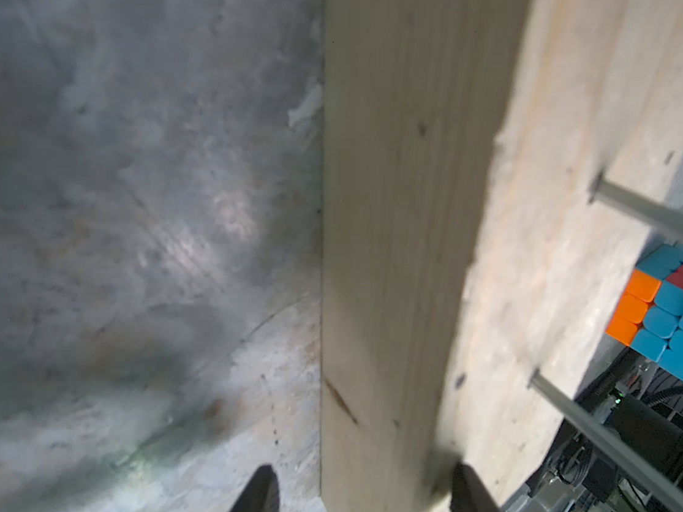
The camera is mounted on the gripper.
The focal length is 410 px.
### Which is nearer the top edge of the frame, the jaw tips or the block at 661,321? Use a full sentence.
The block at 661,321 is closer to the top edge than the jaw tips.

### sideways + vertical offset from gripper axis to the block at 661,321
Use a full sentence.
To line the gripper up with the block at 661,321 in its own frame, it should move 0.20 metres to the right and 0.08 metres down.

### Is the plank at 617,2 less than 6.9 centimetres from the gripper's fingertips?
No

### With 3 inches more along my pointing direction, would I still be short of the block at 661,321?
Yes

